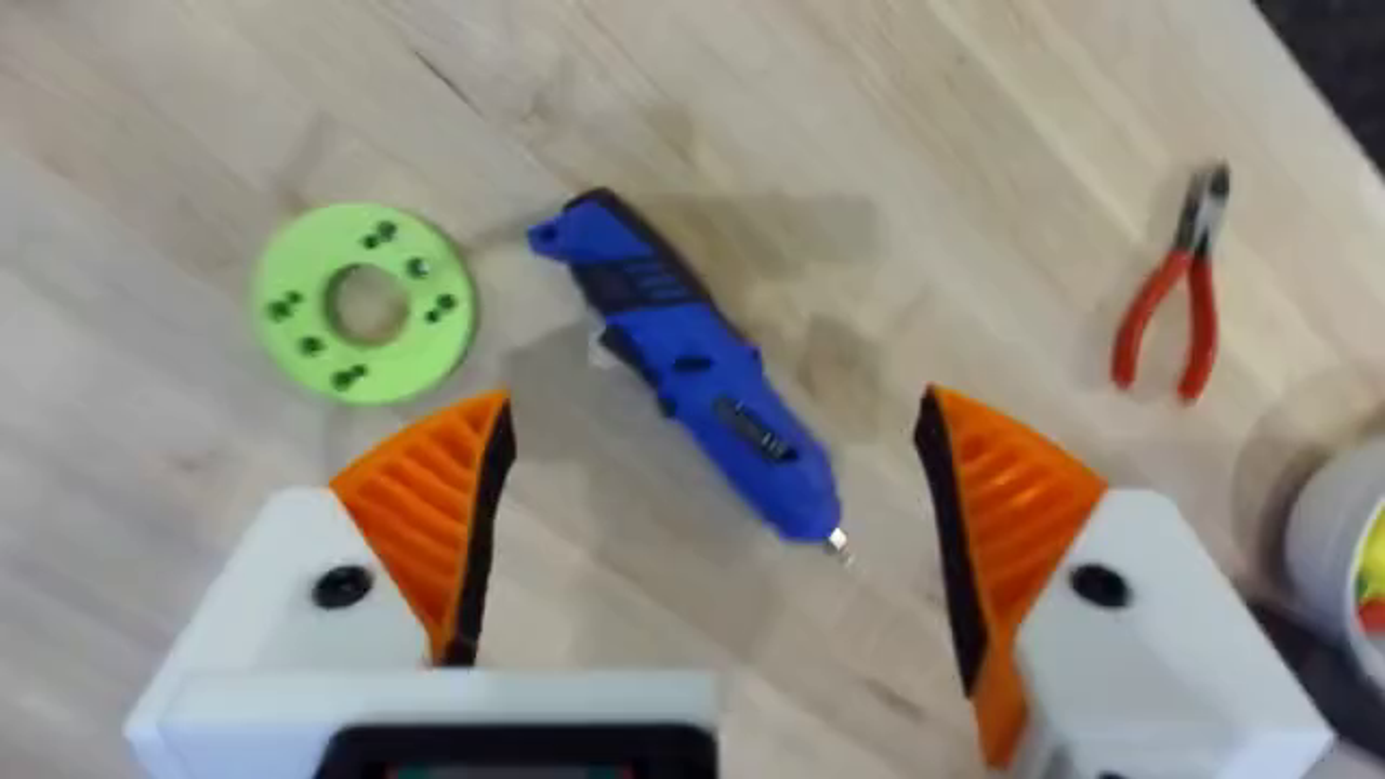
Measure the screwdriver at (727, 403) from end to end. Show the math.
Actual size ≈ 20.6 cm
Edge pixels: (561, 210), (840, 535)
Size in the image = √((840 - 561)² + (535 - 210)²) = 428 px
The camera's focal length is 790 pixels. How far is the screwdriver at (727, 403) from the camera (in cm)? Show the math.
Depth = focal length · actual size / size in the image = 790 · 20.6 / 428 = 38.0 cm
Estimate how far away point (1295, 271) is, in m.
0.46
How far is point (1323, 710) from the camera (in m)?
0.45
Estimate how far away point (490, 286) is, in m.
0.37
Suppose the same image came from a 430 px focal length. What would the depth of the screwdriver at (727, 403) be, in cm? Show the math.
Depth = focal length · actual size / size in the image = 430 · 20.6 / 428 = 20.7 cm
